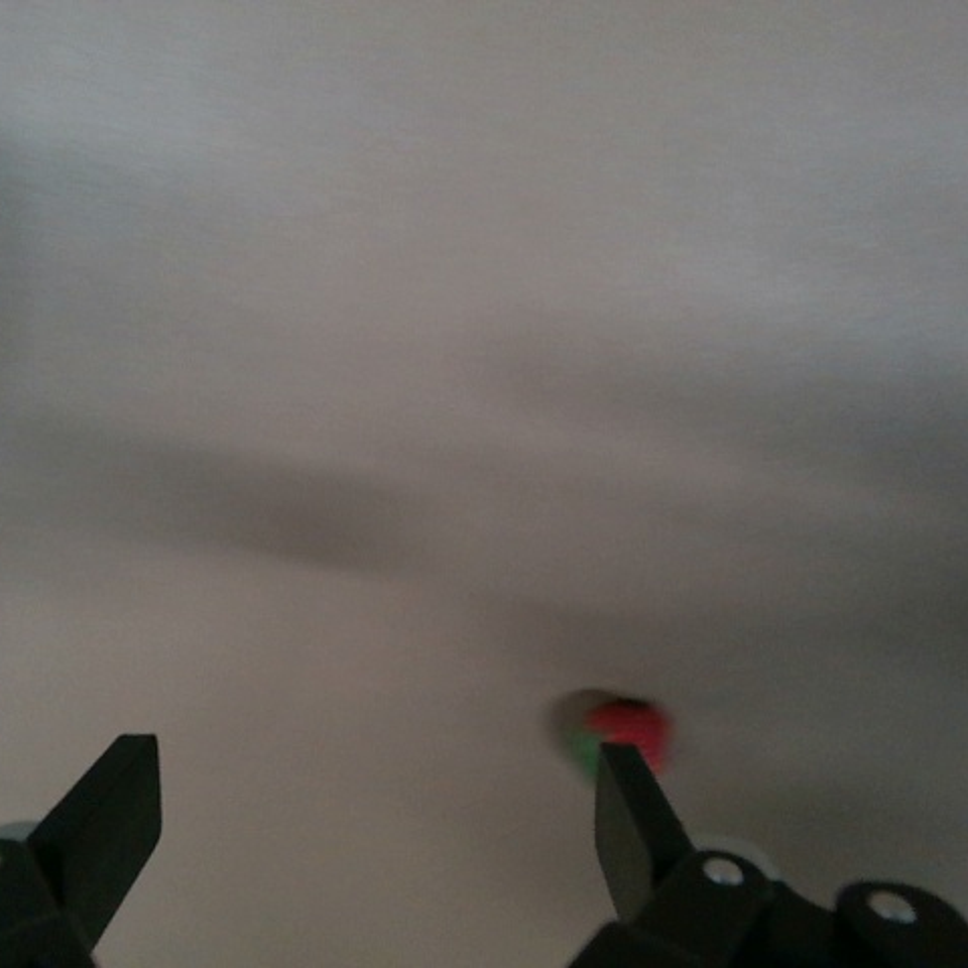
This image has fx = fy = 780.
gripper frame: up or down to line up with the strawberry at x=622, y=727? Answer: Move the gripper down.
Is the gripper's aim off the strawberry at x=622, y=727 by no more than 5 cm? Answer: no
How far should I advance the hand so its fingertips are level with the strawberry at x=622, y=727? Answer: The strawberry at x=622, y=727: 0.11 m.
